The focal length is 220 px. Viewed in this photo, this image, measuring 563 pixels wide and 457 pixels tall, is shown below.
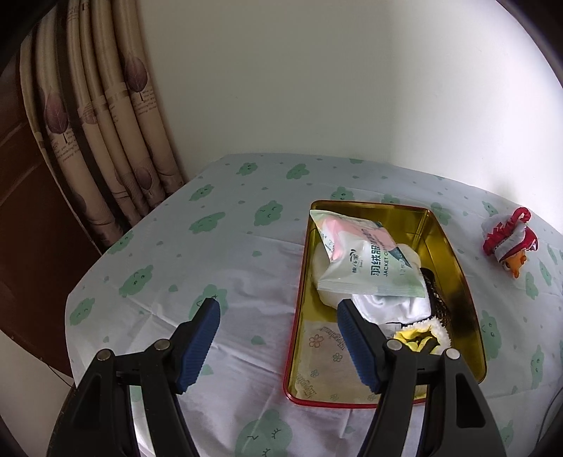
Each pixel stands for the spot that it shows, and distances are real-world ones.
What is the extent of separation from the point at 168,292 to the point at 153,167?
23.41 inches

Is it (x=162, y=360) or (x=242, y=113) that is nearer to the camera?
(x=162, y=360)

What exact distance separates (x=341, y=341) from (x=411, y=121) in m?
0.452

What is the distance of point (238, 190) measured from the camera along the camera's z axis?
0.424 metres

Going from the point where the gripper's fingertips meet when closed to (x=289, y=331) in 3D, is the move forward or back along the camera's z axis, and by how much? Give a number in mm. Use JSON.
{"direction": "forward", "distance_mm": 71}

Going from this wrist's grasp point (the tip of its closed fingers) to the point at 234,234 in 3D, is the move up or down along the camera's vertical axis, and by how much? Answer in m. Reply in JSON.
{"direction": "up", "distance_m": 0.046}

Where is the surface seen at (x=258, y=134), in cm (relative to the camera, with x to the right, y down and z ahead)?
(-5.2, -29.0, 52.9)

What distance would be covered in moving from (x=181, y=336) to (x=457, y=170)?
57.8 cm

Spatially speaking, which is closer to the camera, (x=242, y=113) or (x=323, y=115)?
(x=323, y=115)

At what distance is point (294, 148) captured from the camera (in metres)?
0.518

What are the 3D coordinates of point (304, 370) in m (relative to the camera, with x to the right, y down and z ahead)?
(0.023, 0.111, 0.162)

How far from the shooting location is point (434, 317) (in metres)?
0.147

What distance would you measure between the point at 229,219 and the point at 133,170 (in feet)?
1.681

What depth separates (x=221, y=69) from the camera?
421 millimetres

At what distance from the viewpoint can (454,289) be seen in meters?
0.175

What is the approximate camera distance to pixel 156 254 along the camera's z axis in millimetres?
304

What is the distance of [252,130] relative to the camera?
20.78 inches

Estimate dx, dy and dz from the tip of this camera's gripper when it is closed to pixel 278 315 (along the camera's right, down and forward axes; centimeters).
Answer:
(0.1, 4.2, 8.5)

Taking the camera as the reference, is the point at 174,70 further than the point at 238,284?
Yes

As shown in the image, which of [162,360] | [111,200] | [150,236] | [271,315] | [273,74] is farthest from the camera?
[111,200]

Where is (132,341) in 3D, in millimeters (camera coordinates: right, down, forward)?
(-168, 116, 191)

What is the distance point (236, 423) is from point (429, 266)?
285mm

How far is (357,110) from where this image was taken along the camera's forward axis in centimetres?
38.6

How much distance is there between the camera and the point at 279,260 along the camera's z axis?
27.5cm

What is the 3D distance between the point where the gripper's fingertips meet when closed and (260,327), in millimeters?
92

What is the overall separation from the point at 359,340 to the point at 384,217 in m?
0.237

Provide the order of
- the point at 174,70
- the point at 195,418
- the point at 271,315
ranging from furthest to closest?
the point at 174,70
the point at 271,315
the point at 195,418
